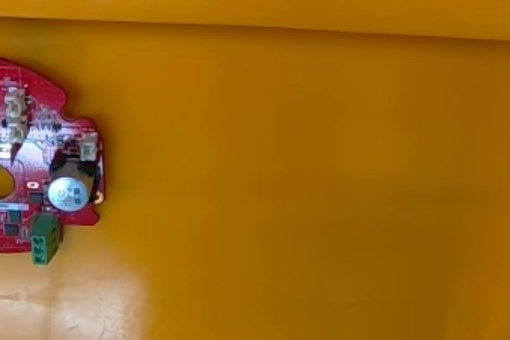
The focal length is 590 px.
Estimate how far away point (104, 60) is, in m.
0.226
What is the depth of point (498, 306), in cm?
27.8
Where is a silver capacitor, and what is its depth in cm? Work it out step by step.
Pixel: (69, 187)
Endpoints: (51, 204), (87, 173)
Apparent size = √((87 - 51)² + (204 - 173)²) = 48 px
True size ≈ 1.8 cm
Distance from the camera = focal length · true size / apparent size = 590 · 1.8 / 48 = 22.1 cm
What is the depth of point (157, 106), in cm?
23.4
